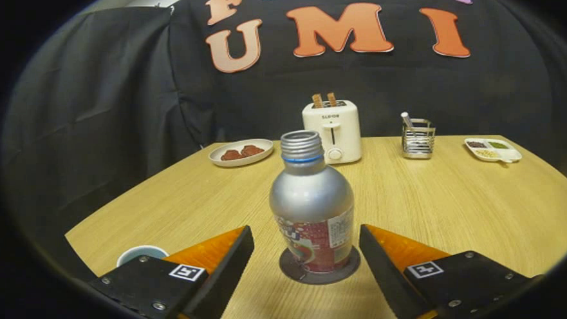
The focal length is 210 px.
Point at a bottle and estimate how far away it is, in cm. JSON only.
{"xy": [311, 209], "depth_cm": 15.0}
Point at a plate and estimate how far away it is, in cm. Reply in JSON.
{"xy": [241, 152], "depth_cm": 72.3}
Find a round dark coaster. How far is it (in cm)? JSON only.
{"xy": [321, 278], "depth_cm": 19.5}
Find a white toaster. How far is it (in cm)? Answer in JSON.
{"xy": [333, 129], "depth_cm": 51.2}
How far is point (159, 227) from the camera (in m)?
0.287
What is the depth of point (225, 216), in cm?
34.6
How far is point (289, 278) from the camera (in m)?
0.200
